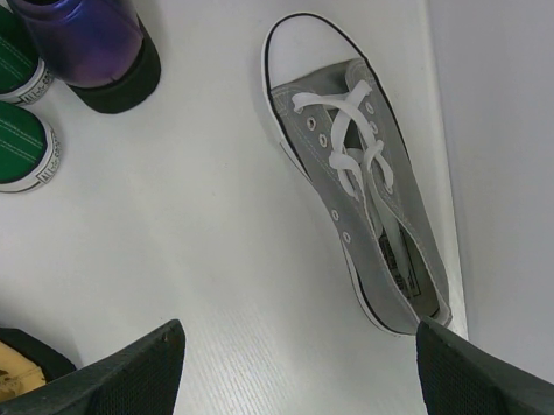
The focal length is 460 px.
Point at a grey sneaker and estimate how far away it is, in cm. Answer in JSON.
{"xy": [337, 129], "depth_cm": 28.6}
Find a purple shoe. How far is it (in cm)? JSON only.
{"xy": [89, 35], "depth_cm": 29.0}
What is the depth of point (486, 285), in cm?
35.1
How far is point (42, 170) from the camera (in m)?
0.348
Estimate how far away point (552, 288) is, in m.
0.350
